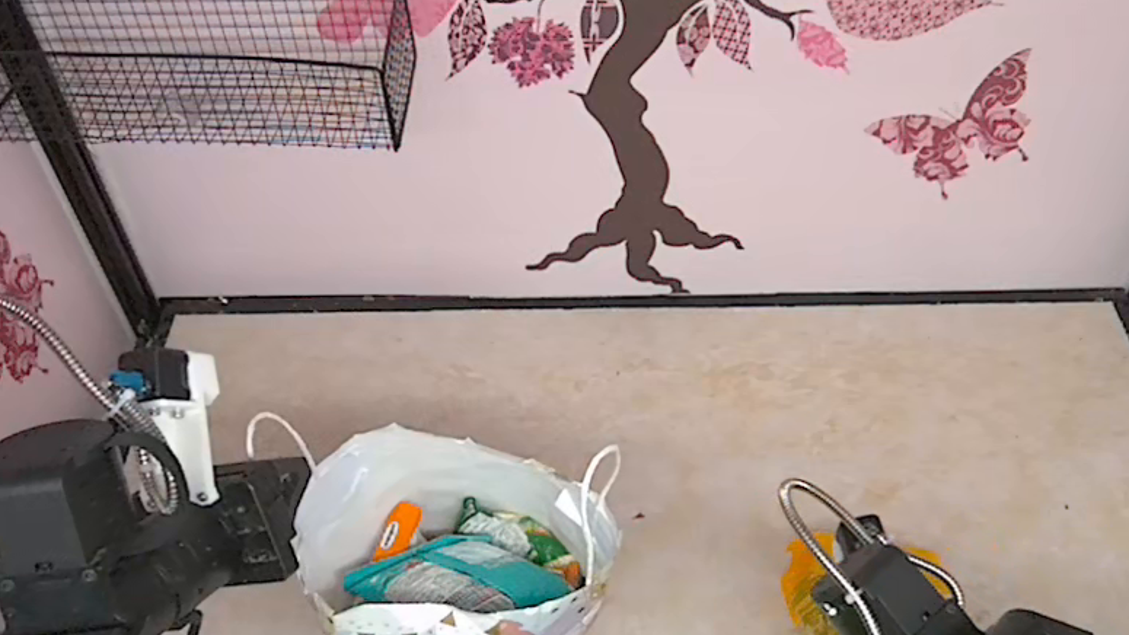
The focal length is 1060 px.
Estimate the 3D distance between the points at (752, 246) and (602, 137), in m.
0.237
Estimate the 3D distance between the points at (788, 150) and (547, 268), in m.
0.305
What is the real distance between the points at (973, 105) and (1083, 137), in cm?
14.0
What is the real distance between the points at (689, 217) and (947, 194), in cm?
29.3
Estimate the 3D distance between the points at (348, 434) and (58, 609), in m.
0.303
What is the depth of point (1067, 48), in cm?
106.6
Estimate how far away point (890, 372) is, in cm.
117.3
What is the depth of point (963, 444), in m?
1.108
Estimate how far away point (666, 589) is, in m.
0.998
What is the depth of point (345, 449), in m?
0.781
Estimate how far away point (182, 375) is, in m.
0.608
